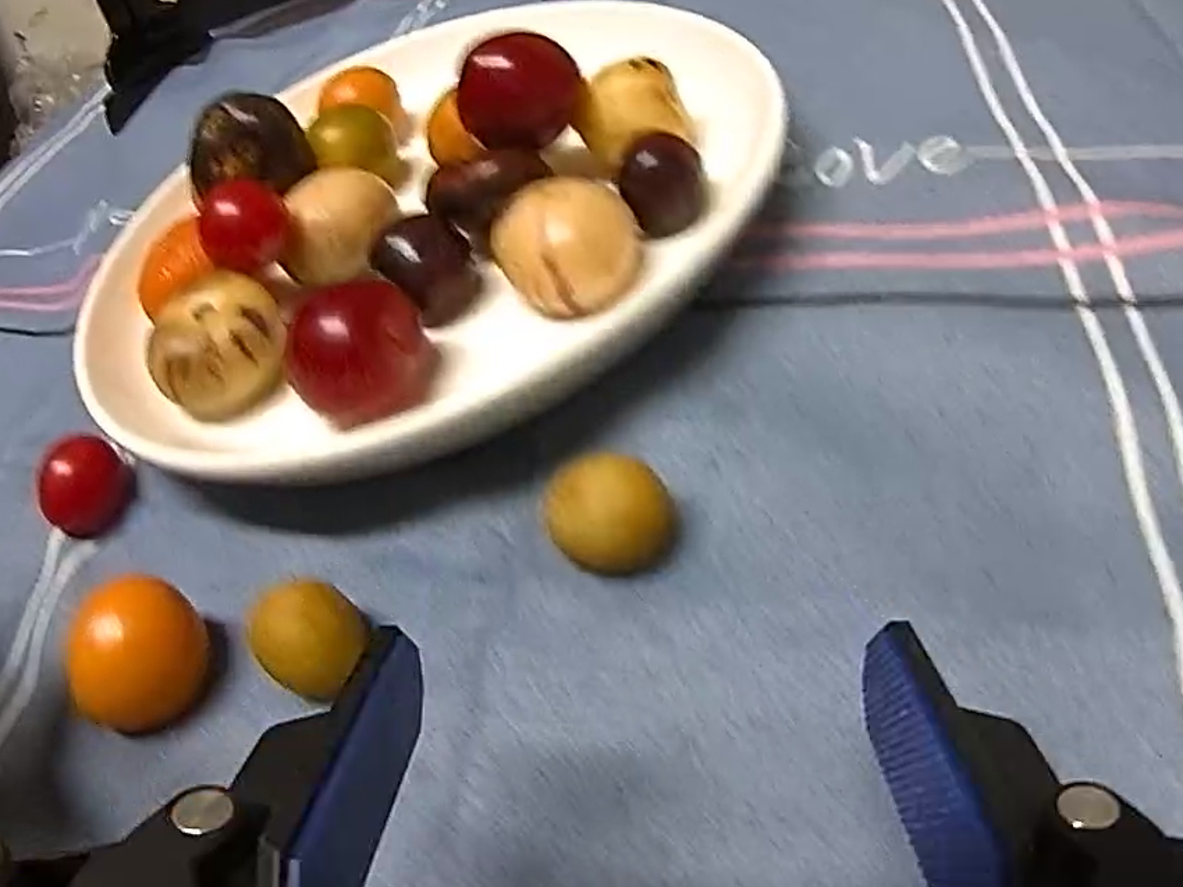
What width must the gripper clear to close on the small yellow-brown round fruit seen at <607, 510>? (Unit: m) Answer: about 0.028 m
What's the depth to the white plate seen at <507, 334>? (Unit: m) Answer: about 0.240 m
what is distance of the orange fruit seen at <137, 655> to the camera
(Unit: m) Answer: about 0.163 m
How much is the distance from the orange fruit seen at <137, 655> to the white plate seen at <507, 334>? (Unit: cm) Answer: about 13.2 cm
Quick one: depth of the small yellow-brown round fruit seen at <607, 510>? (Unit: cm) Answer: about 17.5 cm
